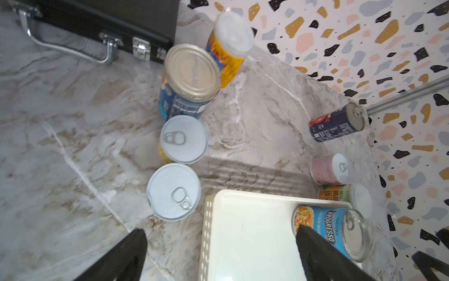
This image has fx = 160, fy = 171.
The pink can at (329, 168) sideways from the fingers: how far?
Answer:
Something like 271 millimeters to the right.
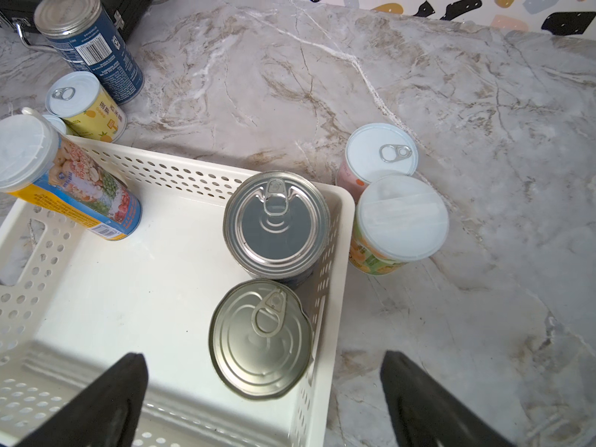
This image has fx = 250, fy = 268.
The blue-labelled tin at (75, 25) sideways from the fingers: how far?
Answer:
Something like 235 millimeters to the left.
